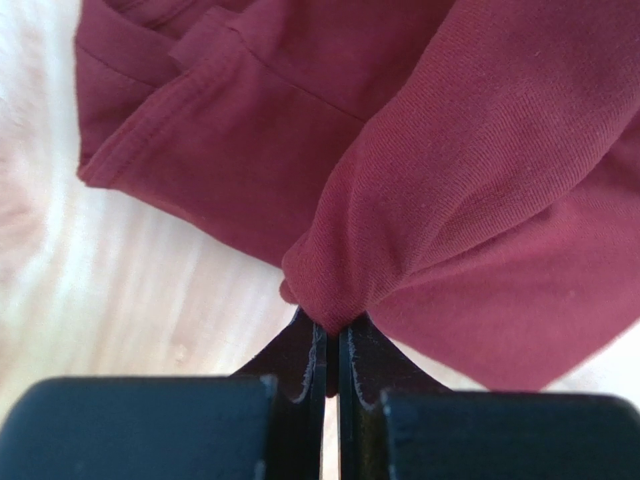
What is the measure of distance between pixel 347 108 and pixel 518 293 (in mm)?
103

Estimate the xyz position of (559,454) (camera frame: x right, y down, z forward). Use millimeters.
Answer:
(17, 15, 29)

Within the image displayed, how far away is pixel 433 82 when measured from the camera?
102 millimetres

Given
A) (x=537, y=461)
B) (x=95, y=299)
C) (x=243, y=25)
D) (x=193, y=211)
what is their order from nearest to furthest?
(x=537, y=461)
(x=243, y=25)
(x=193, y=211)
(x=95, y=299)

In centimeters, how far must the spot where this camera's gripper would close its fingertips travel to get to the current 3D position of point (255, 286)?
7.3

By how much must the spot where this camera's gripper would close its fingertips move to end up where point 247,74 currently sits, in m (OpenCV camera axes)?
(-0.033, -0.083, 0.016)

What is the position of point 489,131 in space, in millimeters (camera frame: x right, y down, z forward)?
(42, -27, 106)

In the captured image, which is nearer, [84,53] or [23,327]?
[84,53]

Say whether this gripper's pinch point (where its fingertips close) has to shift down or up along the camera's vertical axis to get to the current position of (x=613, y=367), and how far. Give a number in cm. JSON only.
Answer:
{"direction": "down", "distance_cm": 4.7}

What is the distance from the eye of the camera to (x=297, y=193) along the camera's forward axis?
178 millimetres

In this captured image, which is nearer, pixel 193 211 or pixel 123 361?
pixel 193 211

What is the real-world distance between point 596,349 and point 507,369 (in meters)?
0.05

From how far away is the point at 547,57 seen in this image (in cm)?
10.3

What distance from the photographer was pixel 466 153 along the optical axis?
0.11 meters

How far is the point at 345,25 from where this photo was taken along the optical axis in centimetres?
15.6

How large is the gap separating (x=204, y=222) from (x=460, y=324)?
11.9 cm

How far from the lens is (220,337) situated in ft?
0.73

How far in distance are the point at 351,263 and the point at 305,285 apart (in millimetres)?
13

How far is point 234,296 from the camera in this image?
21.5 cm

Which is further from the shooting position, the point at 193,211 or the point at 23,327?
the point at 23,327

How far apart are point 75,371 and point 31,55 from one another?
157mm

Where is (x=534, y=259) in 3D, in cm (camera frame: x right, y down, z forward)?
(8.4, 0.8, 16.6)

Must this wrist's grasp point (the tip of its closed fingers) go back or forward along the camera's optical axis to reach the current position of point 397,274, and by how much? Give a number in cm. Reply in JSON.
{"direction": "back", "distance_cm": 3.2}

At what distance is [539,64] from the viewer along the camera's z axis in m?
0.10

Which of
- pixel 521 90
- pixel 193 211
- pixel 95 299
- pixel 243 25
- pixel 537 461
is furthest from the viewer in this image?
pixel 95 299

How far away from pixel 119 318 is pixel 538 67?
8.34 inches

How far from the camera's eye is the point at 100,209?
0.660ft
